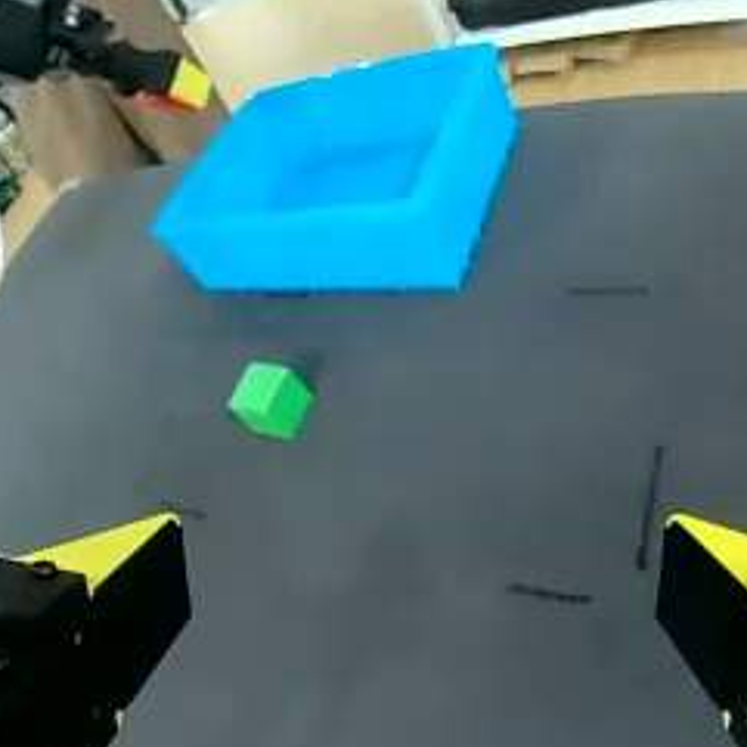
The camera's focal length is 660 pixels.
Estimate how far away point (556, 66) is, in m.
1.827
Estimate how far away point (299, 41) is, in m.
2.783
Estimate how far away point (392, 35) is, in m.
2.420
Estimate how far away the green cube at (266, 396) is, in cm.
38.1
